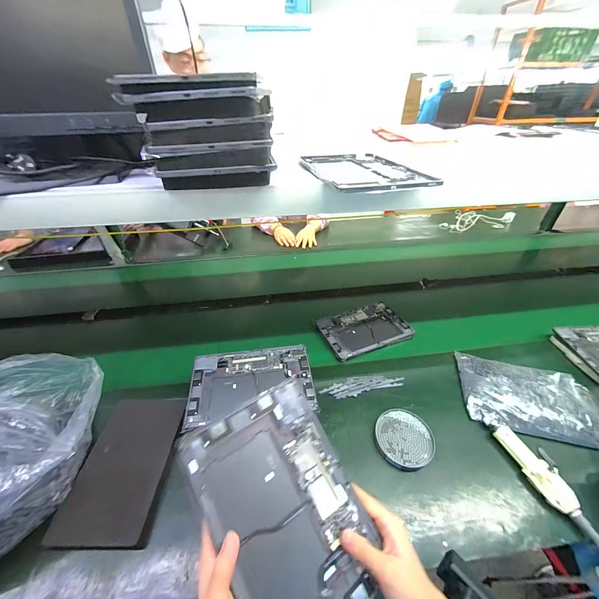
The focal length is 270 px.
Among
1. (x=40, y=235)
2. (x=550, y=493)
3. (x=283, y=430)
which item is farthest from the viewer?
(x=40, y=235)

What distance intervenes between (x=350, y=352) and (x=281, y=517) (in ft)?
1.452

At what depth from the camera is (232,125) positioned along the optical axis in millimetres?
354

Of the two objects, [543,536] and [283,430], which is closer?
[283,430]

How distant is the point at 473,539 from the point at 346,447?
0.232 metres

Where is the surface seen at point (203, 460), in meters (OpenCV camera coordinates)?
(-0.113, 0.191, 0.319)

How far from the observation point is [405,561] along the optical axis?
0.299 m

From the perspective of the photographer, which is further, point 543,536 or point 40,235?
point 40,235

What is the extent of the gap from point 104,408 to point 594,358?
3.848ft

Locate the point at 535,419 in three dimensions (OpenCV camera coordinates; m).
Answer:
(0.495, 0.251, 0.564)

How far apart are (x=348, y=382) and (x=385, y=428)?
4.99 inches

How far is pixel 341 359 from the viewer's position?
699 mm

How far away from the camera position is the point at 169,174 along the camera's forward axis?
1.204 ft

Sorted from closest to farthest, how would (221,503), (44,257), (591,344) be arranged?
1. (221,503)
2. (591,344)
3. (44,257)

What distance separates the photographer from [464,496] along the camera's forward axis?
19.01 inches

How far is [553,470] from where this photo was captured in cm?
48.2

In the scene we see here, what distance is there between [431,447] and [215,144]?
2.138 ft

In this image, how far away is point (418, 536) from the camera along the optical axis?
0.441 meters

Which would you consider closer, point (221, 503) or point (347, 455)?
point (221, 503)

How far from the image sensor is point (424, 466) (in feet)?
1.701

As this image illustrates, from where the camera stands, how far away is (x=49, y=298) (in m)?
1.082

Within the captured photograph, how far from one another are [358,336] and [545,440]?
1.428 feet

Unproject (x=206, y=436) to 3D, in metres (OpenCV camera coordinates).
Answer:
(-0.115, 0.170, 0.333)
